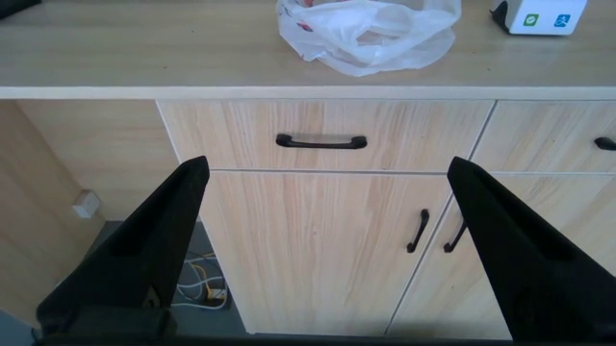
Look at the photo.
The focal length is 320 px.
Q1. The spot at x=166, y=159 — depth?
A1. About 43.1 in.

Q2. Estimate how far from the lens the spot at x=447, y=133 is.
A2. About 17.0 in from the camera.

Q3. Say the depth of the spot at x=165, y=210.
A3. Close to 3.7 in.

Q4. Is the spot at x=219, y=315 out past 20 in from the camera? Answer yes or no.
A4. yes

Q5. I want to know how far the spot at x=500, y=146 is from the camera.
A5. 17.7 in from the camera.

